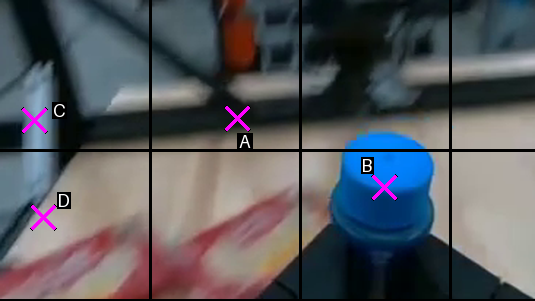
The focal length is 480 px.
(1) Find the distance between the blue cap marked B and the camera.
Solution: about 7.9 cm
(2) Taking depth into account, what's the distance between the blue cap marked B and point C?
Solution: about 55.6 cm
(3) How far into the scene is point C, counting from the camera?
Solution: about 56.0 cm
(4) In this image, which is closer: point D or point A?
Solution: point D
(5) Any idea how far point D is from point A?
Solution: about 24.5 cm
